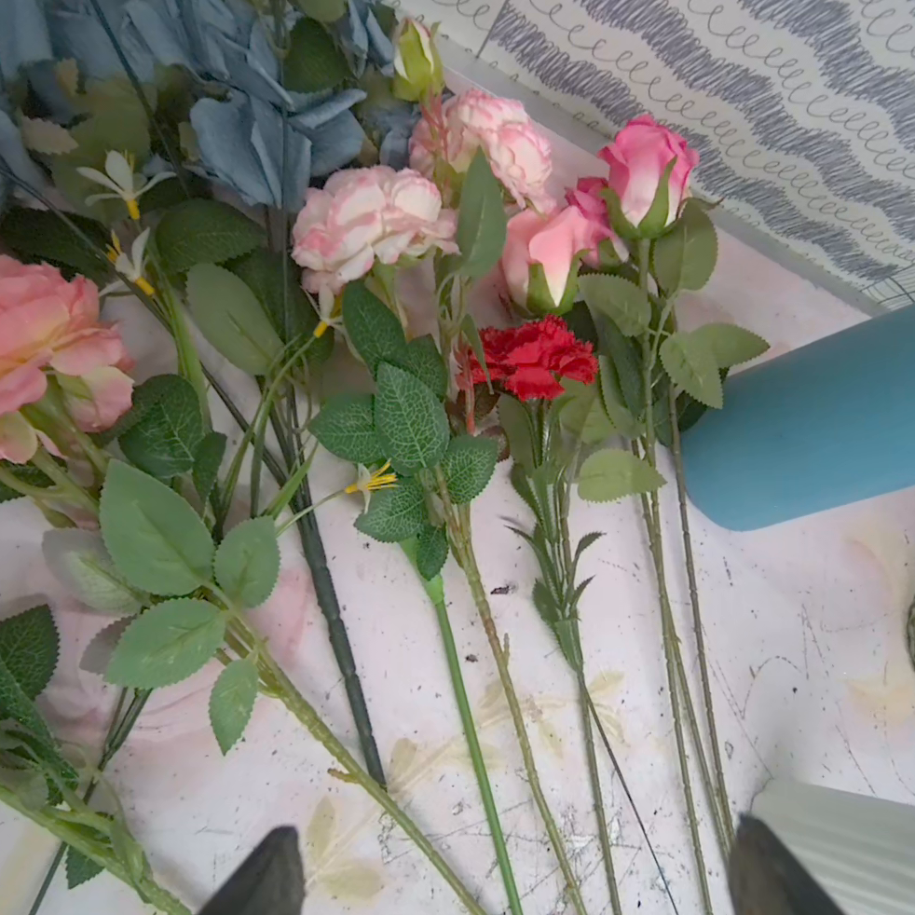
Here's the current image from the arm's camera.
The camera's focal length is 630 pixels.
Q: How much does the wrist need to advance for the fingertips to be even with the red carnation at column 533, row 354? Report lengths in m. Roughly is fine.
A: Estimated 0.25 meters.
